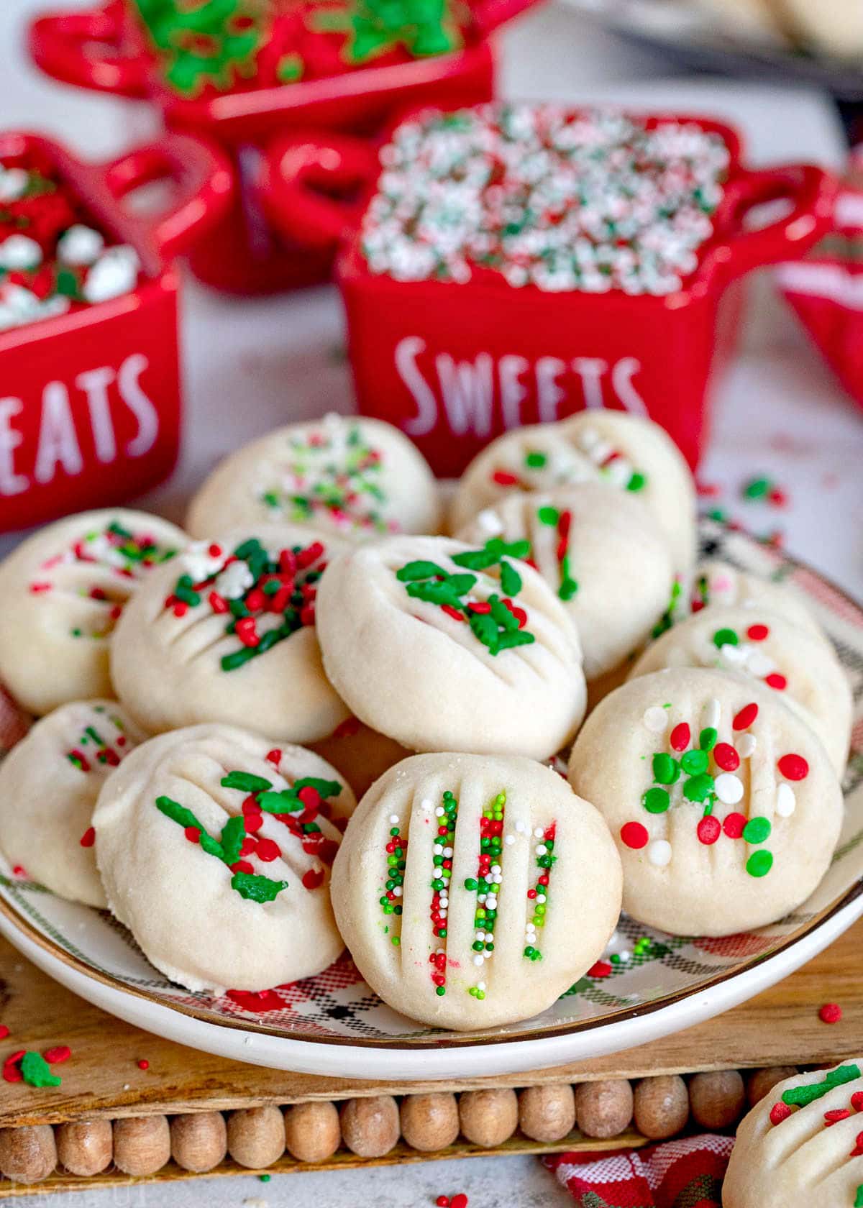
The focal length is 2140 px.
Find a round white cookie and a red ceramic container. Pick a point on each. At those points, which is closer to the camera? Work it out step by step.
Round white cookie: pixel (475, 889), depth ~ 33.3 cm
Red ceramic container: pixel (527, 326), depth ~ 44.7 cm
Comparison: 33.3 < 44.7
Closer to the camera: round white cookie
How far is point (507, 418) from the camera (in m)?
0.47
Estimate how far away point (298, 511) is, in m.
0.42
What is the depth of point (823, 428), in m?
0.52
